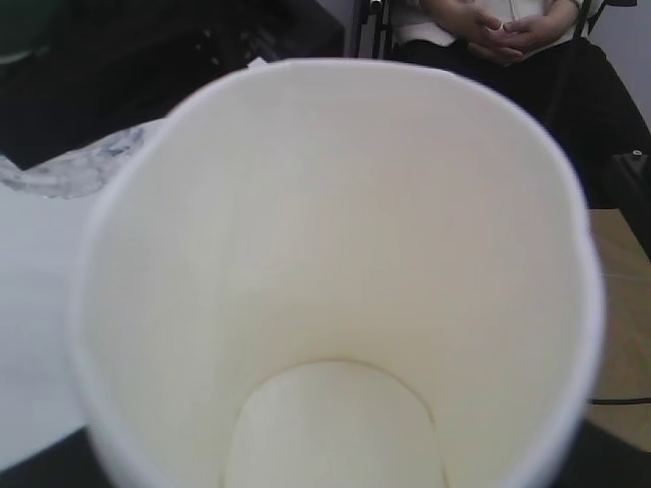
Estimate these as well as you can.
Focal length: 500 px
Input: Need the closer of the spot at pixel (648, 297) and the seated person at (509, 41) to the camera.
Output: The seated person at (509, 41)
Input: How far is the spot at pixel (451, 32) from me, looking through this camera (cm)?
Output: 122.6 cm
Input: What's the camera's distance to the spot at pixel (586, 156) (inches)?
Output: 45.9 in
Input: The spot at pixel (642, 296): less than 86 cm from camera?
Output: No
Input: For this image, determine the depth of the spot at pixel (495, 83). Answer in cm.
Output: 122.0 cm
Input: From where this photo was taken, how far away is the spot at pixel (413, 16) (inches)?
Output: 49.8 in
